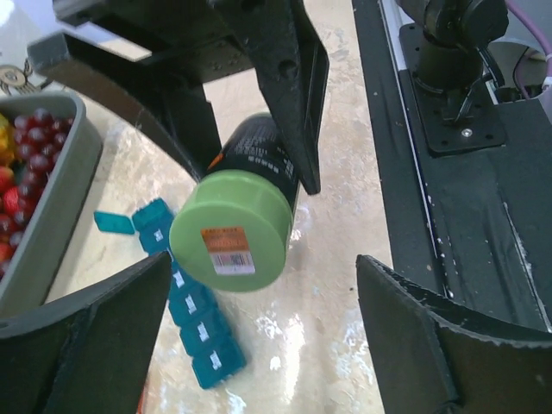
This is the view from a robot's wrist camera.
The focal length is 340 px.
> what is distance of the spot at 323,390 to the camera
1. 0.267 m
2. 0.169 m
1
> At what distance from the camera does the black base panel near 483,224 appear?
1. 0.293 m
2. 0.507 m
1
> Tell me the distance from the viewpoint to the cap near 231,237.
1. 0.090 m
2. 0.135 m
2
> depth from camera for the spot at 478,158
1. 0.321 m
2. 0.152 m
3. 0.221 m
1
